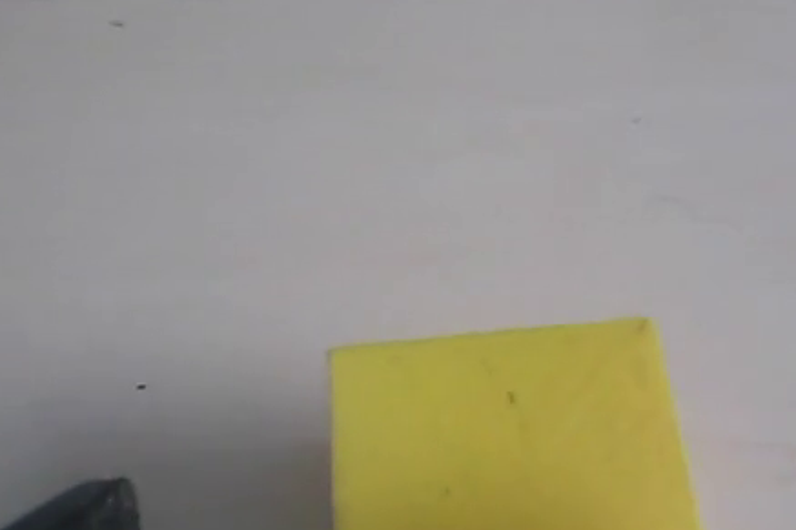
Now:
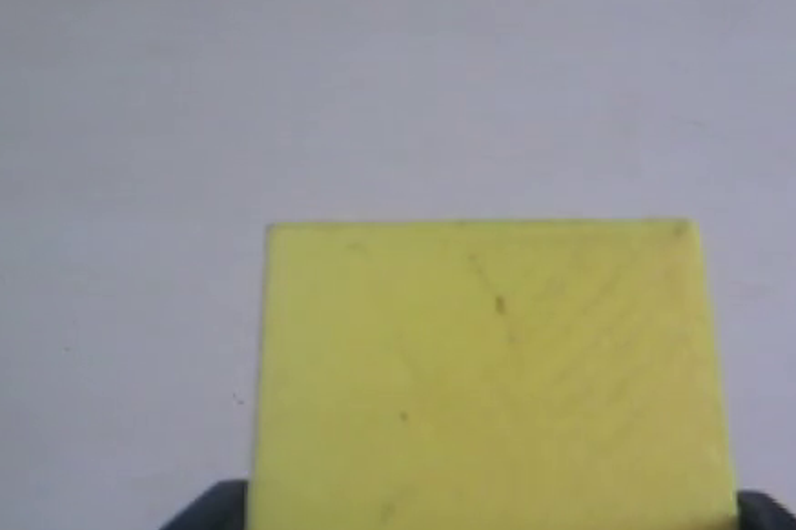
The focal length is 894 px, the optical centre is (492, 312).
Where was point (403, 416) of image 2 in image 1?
moved
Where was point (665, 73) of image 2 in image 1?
[651, 151]
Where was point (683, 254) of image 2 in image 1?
moved
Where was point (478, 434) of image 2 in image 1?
moved
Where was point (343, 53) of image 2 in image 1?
[192, 133]
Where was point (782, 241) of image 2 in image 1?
out of view
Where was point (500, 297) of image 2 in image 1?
moved
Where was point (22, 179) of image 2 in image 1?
out of view
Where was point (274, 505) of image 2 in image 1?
moved
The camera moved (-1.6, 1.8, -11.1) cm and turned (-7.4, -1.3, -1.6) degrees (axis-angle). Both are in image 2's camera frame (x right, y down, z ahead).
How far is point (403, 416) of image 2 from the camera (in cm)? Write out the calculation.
Same point in image 1: it moved, so can't triangulate
Estimated depth ≈ 10.1 cm
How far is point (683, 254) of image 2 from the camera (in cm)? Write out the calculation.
Same point in image 1: it moved, so can't triangulate
Estimated depth ≈ 10.9 cm
